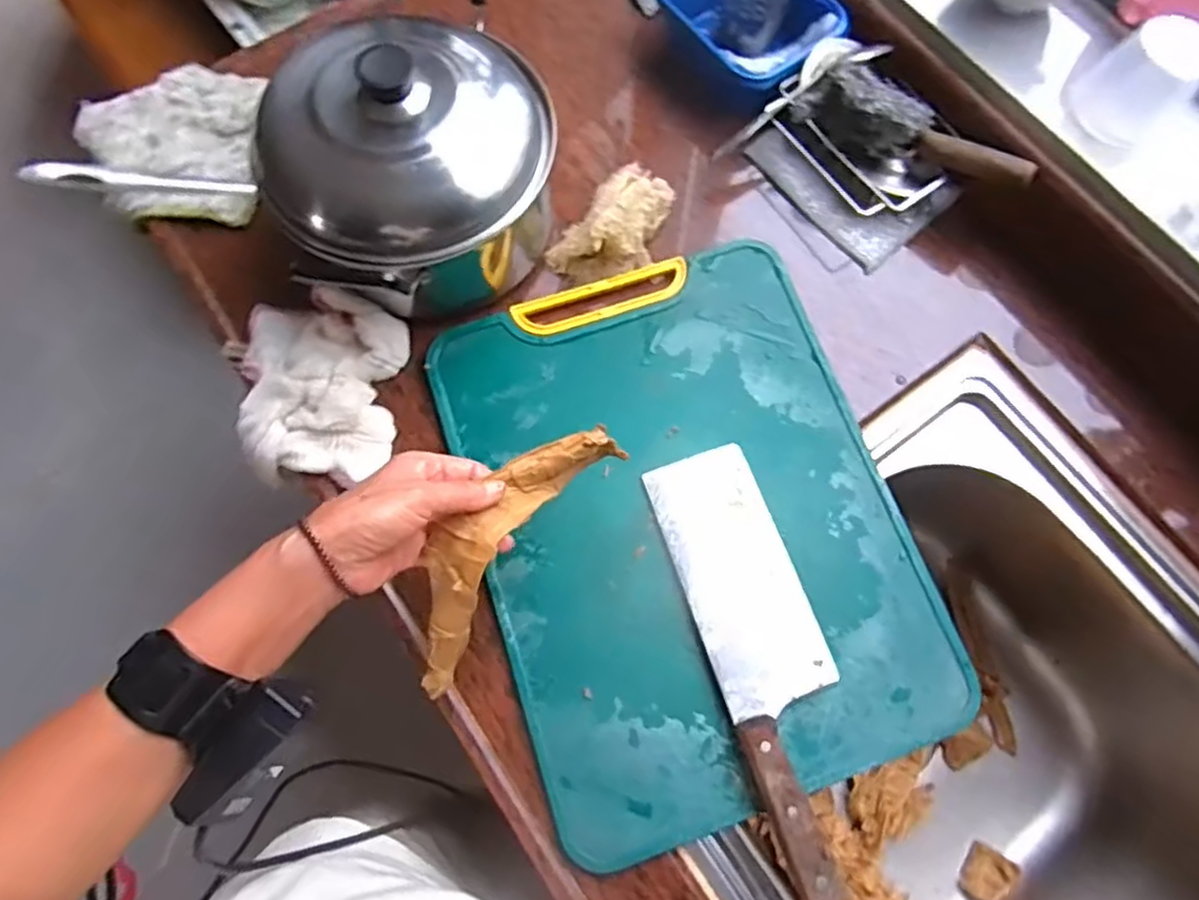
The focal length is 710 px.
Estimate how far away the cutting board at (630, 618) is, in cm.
52.2
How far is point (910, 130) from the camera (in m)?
0.554
